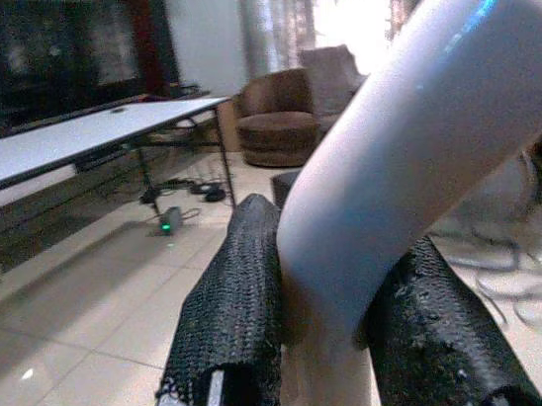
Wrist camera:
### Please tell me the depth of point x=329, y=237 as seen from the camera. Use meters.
0.067 meters.

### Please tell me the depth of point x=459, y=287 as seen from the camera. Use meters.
0.068 meters.

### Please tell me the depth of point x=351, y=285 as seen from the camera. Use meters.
0.067 meters.

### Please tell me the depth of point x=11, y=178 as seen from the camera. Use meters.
1.005 meters.

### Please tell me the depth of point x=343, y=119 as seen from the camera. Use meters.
0.073 meters.

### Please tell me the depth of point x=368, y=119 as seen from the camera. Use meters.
0.063 meters.

